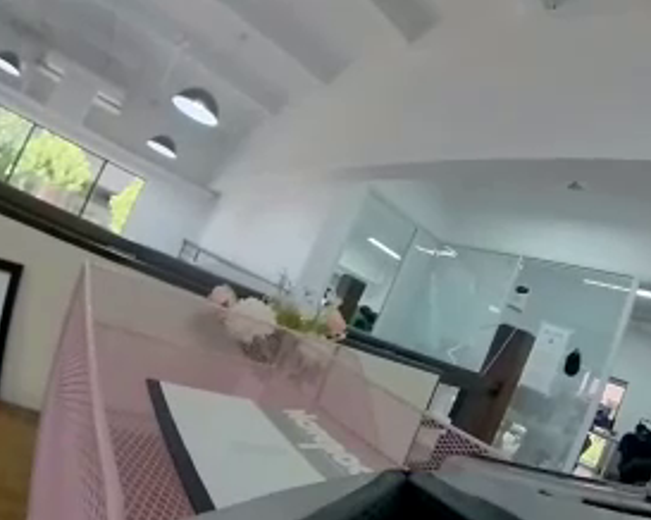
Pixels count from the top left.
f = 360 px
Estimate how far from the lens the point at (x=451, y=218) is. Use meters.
about 4.29 m
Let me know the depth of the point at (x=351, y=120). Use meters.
about 3.35 m
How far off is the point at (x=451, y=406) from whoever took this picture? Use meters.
about 1.27 m
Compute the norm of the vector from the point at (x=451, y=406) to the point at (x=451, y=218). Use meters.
about 3.39 m
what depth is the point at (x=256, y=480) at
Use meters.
about 0.17 m
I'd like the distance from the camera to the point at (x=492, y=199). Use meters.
about 3.87 m
